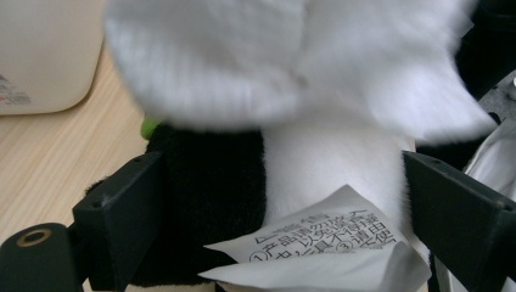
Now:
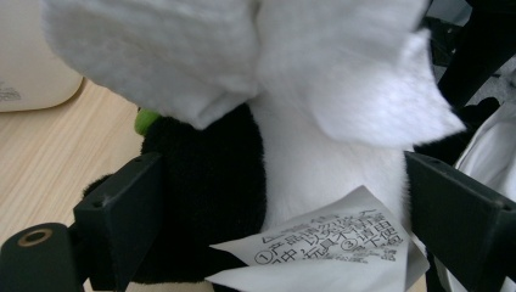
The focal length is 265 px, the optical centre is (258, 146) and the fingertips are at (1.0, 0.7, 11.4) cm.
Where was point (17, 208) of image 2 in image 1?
[24, 212]
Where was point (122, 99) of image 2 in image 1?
[131, 105]
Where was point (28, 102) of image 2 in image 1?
[37, 106]
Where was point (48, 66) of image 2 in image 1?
[59, 71]
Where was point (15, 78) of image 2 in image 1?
[26, 82]
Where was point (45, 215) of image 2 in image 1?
[52, 220]
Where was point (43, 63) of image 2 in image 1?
[55, 69]
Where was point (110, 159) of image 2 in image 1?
[117, 165]
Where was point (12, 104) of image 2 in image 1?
[22, 107]
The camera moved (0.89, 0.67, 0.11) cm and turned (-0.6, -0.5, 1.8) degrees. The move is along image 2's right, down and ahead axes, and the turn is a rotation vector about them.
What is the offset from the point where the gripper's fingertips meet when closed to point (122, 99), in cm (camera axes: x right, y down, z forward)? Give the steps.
Match in image 1: (131, 105)
Lens distortion: small
Without the rotation = (131, 105) rotated by (0.6, 0.5, -1.8) degrees = (132, 106)
Parallax in x = 132 - 122 = 10 px
Pixels from centre = 132 - 258 = -126 px
Depth = (focal length * move right - pixels from centre * move ahead) / parallax = (265 * 0.89 - (-126) * 0.11) / 10 = (235.85 - (-13.86)) / 10 = 249.71 / 10 = 25.0 cm
Right of the camera = (x - centre x) * depth / focal length = (122 - 258) * 25.0 / 265 = -12.8 cm
Down from the camera = (y - centre y) * depth / focal length = (99 - 146) * 25.0 / 265 = -4.4 cm
Offset = (right, down, depth) - fingertips = (-12.8, -4.4, 25.0) - (1.0, 0.7, 11.4) = (-13.8, -5.1, 13.6) cm
Between the fingers? no
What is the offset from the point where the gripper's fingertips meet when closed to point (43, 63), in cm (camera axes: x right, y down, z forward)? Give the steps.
Match in image 1: (55, 69)
Lens distortion: small
Without the rotation = (55, 69) rotated by (0.6, 0.5, -1.8) degrees = (56, 73)
Parallax in x = 56 - 43 = 13 px
Pixels from centre = 56 - 258 = -202 px
Depth = (focal length * move right - pixels from centre * move ahead) / parallax = (265 * 0.89 - (-202) * 0.11) / 13 = (235.85 - (-22.22)) / 13 = 258.07 / 13 = 19.9 cm
Right of the camera = (x - centre x) * depth / focal length = (43 - 258) * 19.9 / 265 = -16.1 cm
Down from the camera = (y - centre y) * depth / focal length = (63 - 146) * 19.9 / 265 = -6.2 cm
Offset = (right, down, depth) - fingertips = (-16.1, -6.2, 19.9) - (1.0, 0.7, 11.4) = (-17.1, -6.9, 8.5) cm
Between the fingers? no
